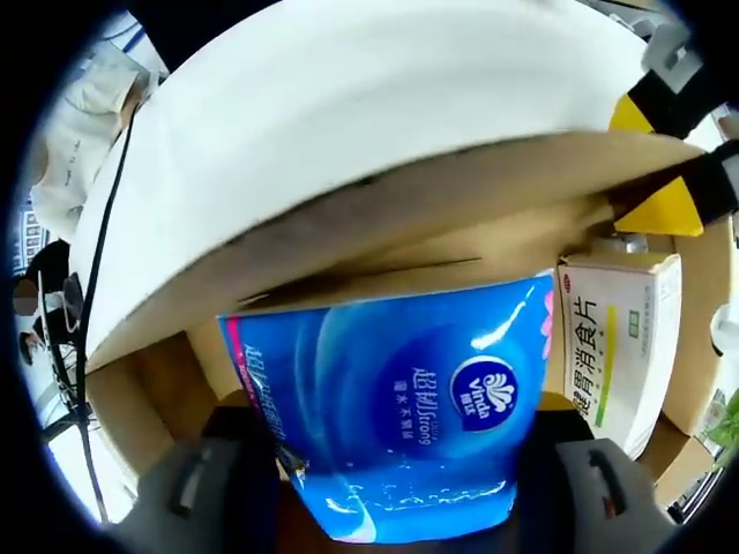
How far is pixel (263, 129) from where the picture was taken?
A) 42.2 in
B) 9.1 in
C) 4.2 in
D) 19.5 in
C)
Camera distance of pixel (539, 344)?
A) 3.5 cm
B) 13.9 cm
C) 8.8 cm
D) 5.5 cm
D)
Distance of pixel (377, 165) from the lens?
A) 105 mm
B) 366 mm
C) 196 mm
A)
